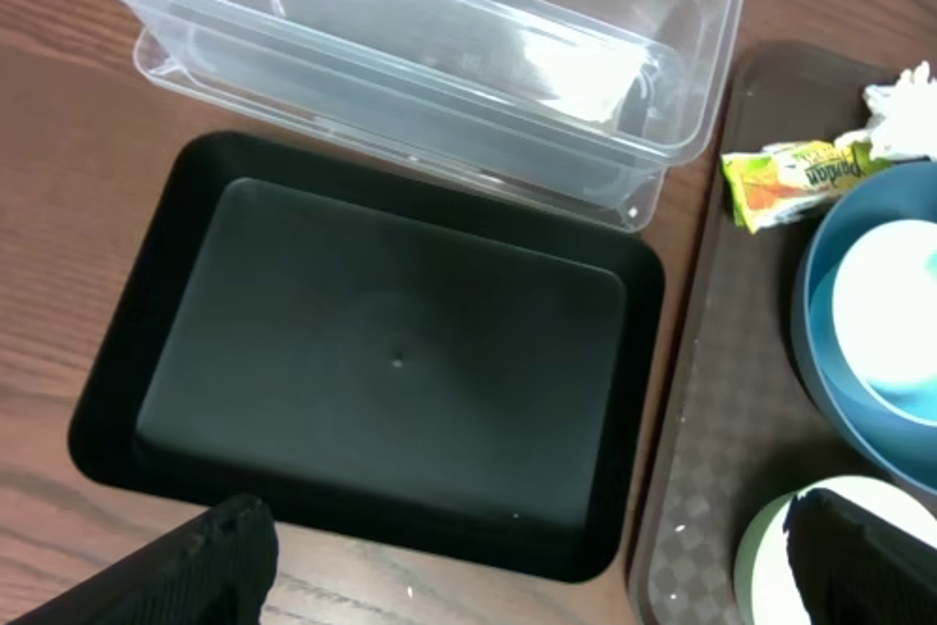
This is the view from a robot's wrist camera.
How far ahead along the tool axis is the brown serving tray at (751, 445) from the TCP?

About 22.1 cm.

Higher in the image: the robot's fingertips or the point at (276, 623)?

The robot's fingertips.

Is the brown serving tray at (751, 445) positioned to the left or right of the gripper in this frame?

Right.

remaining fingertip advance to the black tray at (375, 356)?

About 22.6 cm.

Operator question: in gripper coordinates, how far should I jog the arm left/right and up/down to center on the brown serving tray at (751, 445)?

Right: 13.3 cm, down: 16.1 cm.

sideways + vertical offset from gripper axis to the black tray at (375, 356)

Left: 8.6 cm, down: 10.4 cm.

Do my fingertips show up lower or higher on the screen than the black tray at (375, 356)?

Lower.

